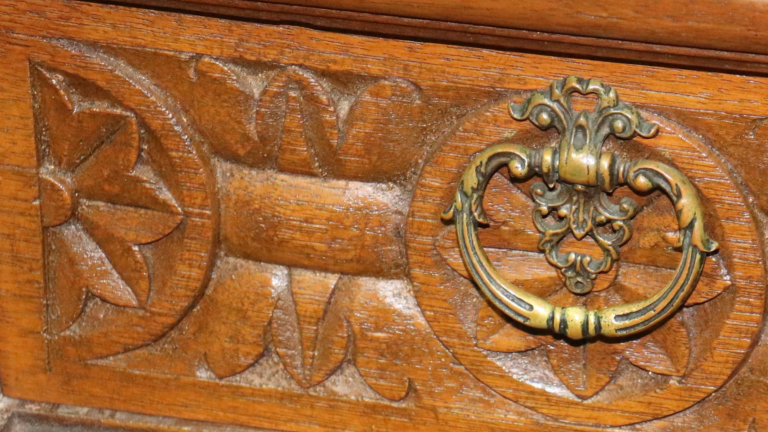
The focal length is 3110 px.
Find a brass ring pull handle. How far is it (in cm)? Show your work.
Position in the image: (581, 212)
Edge pixels: (539, 90), (623, 338)
Span in pixels = sqrt((623 - 539)^2 + (338 - 90)^2) = 262 px
Actual span ≈ 6.9 cm
Distance from the camera = focal length * actual span / span in pixels = 3110 * 6.9 / 262 = 81.9 cm
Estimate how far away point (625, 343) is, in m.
0.85
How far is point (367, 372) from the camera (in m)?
0.87
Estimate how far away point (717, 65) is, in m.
0.81
